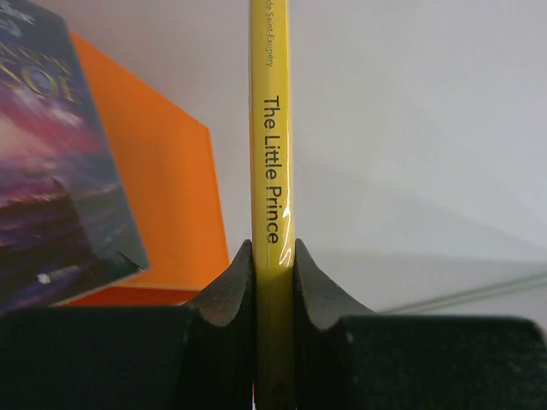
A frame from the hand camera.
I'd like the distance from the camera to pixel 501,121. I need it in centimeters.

53.1 cm

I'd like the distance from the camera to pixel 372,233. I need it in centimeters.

73.9 cm

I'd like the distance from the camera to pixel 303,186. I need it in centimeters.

64.1 cm

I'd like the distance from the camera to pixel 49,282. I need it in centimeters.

18.5 cm

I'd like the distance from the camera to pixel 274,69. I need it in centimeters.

11.8 cm

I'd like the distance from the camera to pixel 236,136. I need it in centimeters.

56.1 cm

